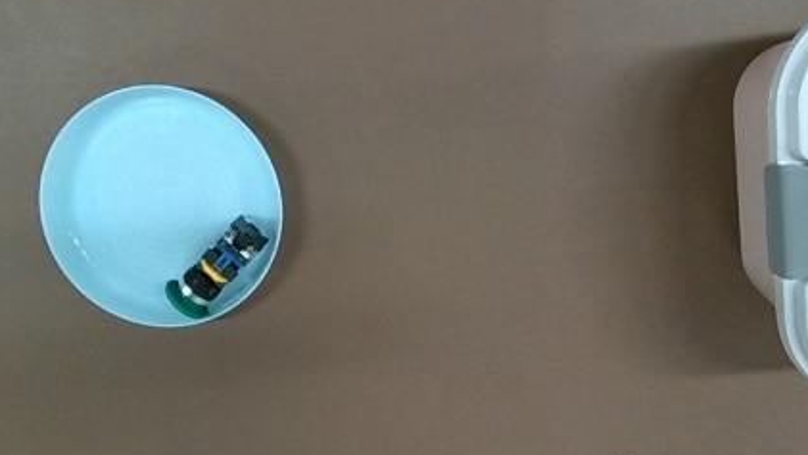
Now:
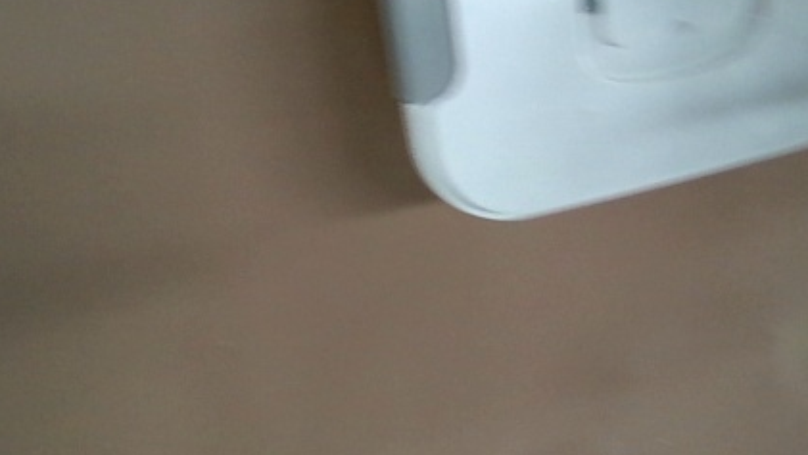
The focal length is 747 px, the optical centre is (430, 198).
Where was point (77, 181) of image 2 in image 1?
[432, 309]
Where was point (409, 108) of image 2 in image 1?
[784, 282]
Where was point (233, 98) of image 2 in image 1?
[578, 250]
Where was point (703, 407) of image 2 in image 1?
out of view
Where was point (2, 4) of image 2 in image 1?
[402, 154]
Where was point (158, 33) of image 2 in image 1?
[522, 187]
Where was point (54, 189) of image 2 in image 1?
[412, 314]
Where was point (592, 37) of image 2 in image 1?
out of view
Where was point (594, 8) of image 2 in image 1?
out of view
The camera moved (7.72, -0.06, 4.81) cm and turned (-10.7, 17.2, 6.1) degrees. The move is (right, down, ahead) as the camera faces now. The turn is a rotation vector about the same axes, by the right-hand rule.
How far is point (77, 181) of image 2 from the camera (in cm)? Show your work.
In image 1: (432, 309)
Lens distortion: small
Corrected for the turn = (432, 309) rotated by (10.7, -17.2, -6.1) degrees = (207, 181)
Shift in x = 207 - 77 = 130 px
Pixels from centre = 207 - 430 = -223 px
Depth = (focal length × move right - pixels from centre × move ahead) / shift = (747 × 7.72 - (-223) × 4.81) / 130 = (5766.84 - (-1072.63)) / 130 = 6839.47 / 130 = 52.6 cm
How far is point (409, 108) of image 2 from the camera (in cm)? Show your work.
In image 1: (784, 282)
Lens distortion: small
Corrected for the turn = (784, 282) rotated by (10.7, -17.2, -6.1) degrees = (536, 117)
Shift in x = 536 - 409 = 127 px
Pixels from centre = 536 - 430 = 106 px
Depth = (focal length × move right - pixels from centre × move ahead) / shift = (747 × 7.72 - 106 × 4.81) / 127 = (5766.84 - 509.86) / 127 = 5256.98 / 127 = 41.4 cm
